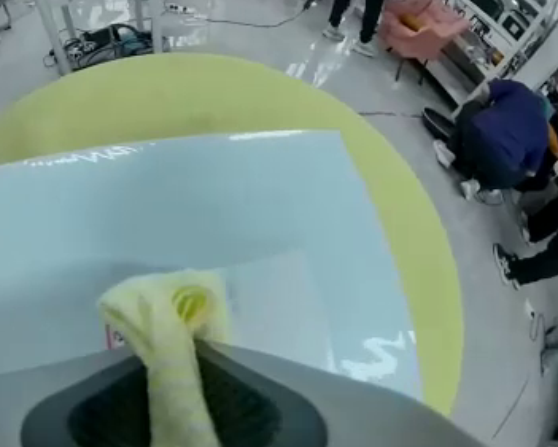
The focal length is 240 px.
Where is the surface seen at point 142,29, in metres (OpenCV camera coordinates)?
(-0.878, -1.494, 1.302)

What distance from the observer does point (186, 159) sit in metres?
0.13

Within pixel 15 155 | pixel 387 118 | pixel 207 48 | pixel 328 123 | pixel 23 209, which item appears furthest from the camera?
pixel 387 118

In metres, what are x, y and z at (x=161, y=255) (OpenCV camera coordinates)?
(-0.058, 0.017, 0.111)

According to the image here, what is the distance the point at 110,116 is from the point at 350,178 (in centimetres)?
22.8

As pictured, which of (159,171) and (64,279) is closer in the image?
(64,279)

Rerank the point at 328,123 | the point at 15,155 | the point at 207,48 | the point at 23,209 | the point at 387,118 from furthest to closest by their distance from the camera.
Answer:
the point at 387,118 > the point at 207,48 > the point at 328,123 > the point at 15,155 > the point at 23,209

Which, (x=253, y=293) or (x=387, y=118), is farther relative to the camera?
(x=387, y=118)

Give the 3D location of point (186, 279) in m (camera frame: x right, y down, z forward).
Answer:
(-0.042, 0.027, 0.107)

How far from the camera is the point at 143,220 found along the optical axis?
0.365ft

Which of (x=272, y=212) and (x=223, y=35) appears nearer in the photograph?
(x=272, y=212)

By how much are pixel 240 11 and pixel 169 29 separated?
84.8 centimetres

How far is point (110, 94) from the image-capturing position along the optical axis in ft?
0.65

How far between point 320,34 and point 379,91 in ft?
2.83

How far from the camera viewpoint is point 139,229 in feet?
0.36

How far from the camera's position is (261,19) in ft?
6.31

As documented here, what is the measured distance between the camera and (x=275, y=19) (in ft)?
6.61

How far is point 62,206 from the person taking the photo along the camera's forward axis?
9.4 cm

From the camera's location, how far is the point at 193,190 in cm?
12.6

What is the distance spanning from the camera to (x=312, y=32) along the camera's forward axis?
2.10m

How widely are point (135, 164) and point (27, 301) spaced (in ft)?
0.33

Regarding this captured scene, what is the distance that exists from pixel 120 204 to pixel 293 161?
109 millimetres

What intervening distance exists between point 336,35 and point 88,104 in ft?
9.05
